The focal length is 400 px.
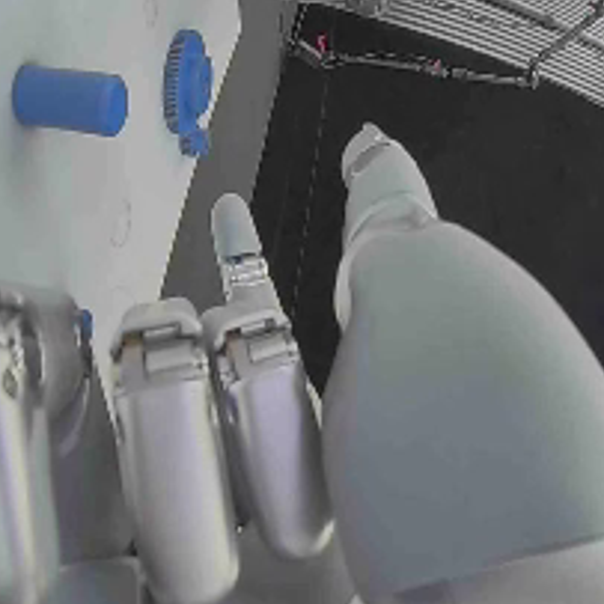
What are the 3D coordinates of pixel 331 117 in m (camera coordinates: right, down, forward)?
(0.075, -0.403, 1.048)

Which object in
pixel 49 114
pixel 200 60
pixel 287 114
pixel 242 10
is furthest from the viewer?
pixel 287 114

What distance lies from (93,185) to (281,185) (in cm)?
84.9

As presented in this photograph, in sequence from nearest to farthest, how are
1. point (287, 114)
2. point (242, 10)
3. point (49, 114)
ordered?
point (49, 114), point (242, 10), point (287, 114)

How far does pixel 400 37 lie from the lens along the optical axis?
104.3 cm

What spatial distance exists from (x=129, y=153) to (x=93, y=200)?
42 millimetres

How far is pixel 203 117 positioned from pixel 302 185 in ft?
2.23

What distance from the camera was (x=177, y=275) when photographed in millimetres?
352

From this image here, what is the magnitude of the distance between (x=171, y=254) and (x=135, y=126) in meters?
0.12

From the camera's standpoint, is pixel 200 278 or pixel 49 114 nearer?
pixel 49 114

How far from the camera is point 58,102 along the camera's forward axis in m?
0.11

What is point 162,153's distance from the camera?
0.892 ft

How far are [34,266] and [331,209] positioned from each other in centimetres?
89.8

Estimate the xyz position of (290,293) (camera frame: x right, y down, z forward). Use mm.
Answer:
(-29, -17, 969)

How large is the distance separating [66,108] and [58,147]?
0.05m

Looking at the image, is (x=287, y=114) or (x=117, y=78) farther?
(x=287, y=114)

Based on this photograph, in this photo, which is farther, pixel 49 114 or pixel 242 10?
pixel 242 10

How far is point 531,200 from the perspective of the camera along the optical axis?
105.8 centimetres

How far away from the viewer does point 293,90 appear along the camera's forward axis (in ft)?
3.44

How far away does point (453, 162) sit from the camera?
105.7cm

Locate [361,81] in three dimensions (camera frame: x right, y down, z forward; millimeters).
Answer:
(161, -506, 1072)

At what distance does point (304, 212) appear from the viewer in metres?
1.01

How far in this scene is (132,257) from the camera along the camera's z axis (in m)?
0.25
